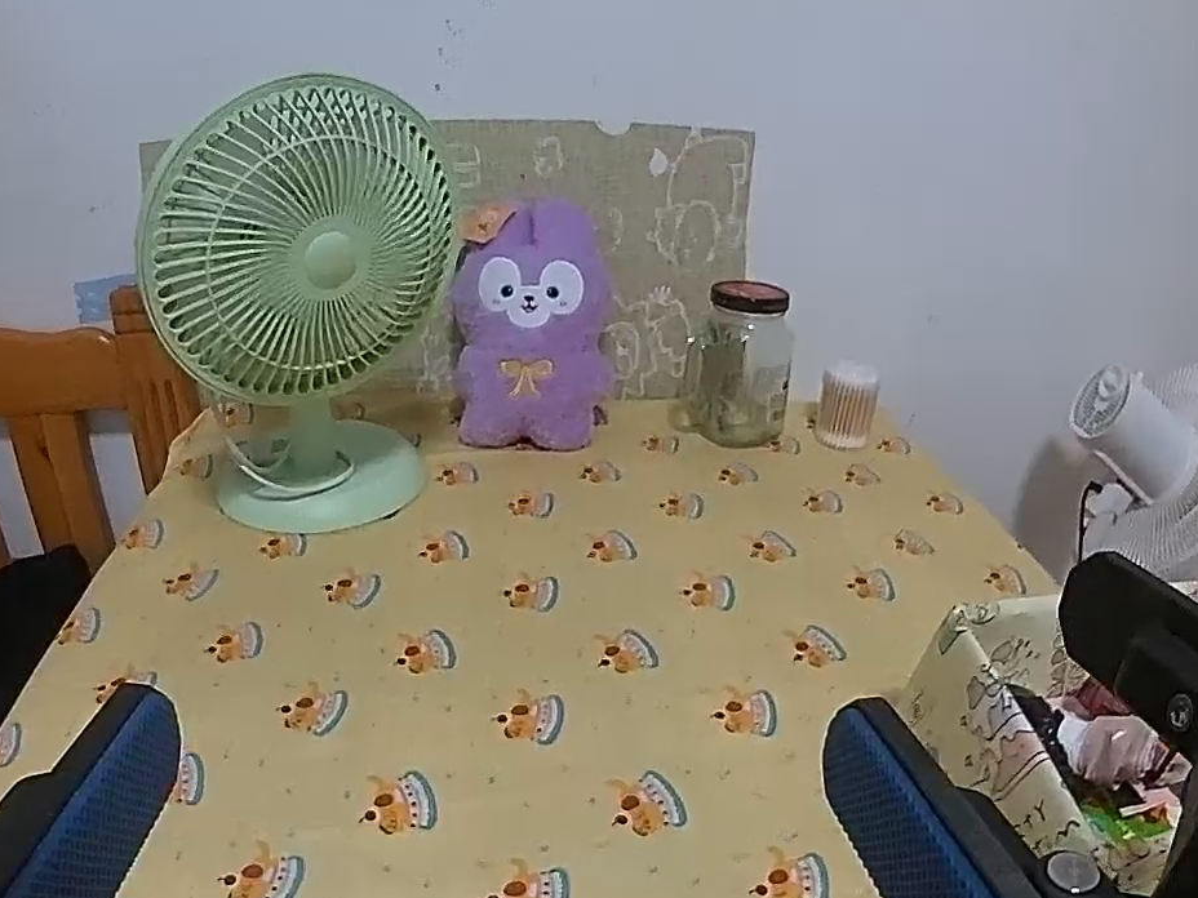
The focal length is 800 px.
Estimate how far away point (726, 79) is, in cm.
67.1
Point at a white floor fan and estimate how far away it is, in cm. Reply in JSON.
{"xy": [1144, 430], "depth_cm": 63.8}
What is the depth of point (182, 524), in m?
0.592
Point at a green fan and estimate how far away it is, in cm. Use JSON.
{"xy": [297, 243], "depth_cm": 44.8}
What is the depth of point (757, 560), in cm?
54.2
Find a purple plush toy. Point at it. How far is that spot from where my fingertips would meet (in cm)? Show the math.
Where the fingertips would meet: pixel (495, 674), depth ≈ 13.1 cm
Purple plush toy: pixel (535, 289), depth ≈ 67.8 cm
Ahead = object depth - fingertip depth = 67.8 - 13.1 = 54.7 cm
Right of the fingertips ≈ 3.3 cm
Down from the fingertips ≈ -18.8 cm
Straight-line distance = √(ahead² + right² + down²) = √(54.7² + 3.3² + (-18.8)²) = 57.9 cm
